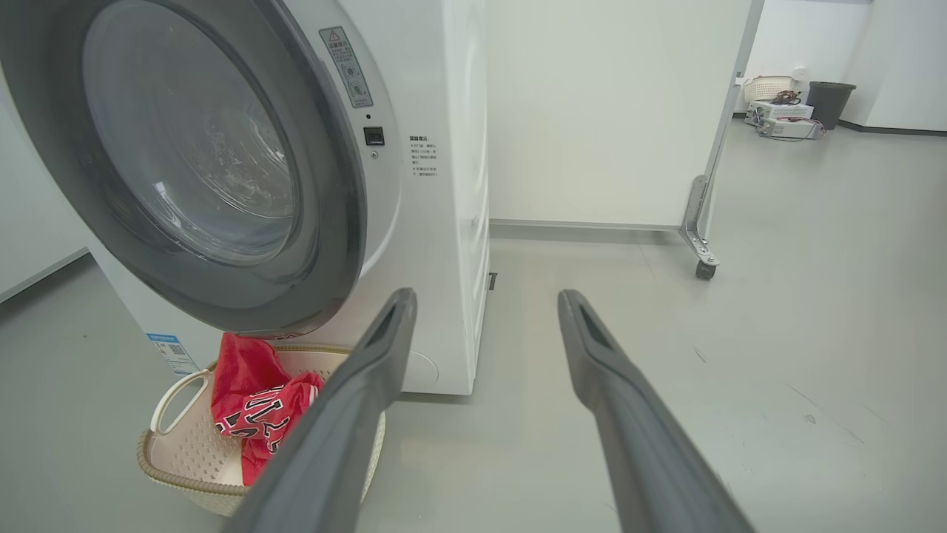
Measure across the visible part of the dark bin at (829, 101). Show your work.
Real span ~ 23.9 cm
Edges: (809, 91), (843, 109)
Apparent span = sqrt((843 - 809)**2 + (109 - 91)**2) = 38 px
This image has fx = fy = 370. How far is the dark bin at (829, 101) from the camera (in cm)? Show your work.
Distance = focal length * real span / apparent span = 370 * 23.9 / 38 = 232.7 cm
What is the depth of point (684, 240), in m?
1.029
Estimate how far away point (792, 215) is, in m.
1.263
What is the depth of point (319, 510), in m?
0.052
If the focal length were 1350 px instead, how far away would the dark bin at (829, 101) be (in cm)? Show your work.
Distance = focal length * real span / apparent span = 1350 * 23.9 / 38 = 849.1 cm
